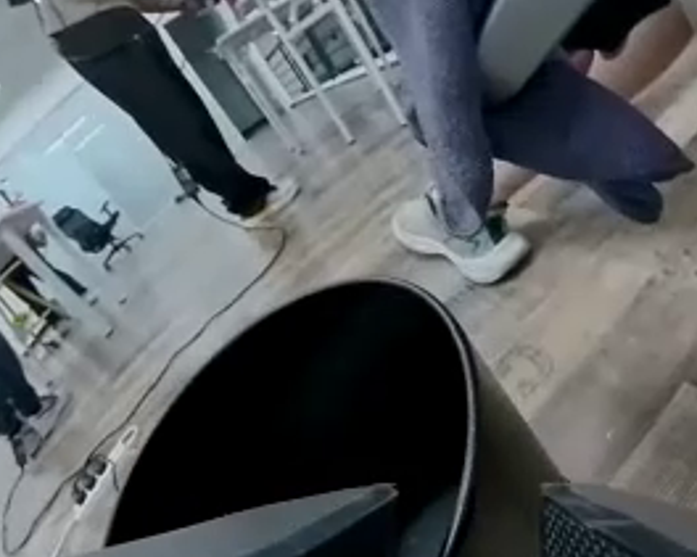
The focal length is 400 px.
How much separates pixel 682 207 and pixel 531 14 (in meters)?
0.483

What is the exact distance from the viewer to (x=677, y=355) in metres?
0.288

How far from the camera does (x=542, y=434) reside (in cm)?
33.0

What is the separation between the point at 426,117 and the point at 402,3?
0.137ft

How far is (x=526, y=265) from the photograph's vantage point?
518 mm

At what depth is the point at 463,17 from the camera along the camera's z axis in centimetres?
11.2

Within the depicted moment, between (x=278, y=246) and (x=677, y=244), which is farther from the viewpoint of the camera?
(x=278, y=246)

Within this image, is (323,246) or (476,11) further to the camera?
(323,246)

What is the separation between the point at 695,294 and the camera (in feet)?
1.032

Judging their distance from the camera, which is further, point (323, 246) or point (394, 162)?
point (394, 162)

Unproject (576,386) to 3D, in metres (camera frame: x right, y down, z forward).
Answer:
(0.221, 0.109, 0.341)

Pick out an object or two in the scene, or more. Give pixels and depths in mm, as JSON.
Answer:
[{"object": "bin", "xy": [294, 413], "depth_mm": 204}]

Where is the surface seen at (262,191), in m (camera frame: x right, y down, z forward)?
(-0.330, -0.327, 1.549)

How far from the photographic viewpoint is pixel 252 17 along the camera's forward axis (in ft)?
5.619

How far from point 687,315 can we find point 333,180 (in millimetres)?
1304

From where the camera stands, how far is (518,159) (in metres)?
0.140

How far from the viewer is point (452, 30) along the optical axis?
11.4 centimetres

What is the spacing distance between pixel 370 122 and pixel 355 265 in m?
1.301
